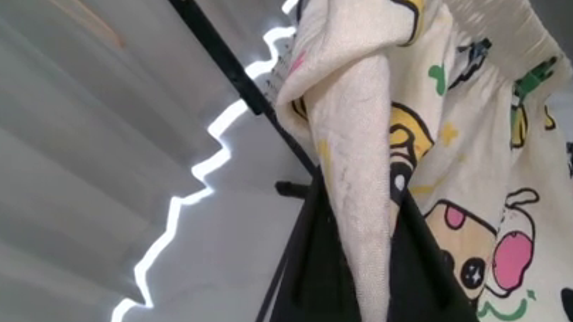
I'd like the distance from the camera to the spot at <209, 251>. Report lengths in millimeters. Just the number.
1455
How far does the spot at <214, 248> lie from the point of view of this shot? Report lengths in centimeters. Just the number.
144.9
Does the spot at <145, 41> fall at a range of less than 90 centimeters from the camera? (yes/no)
no
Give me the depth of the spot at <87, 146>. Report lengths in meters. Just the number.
1.314
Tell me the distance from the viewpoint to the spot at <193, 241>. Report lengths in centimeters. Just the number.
150.1
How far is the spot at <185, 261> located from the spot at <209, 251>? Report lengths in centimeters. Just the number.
8.6
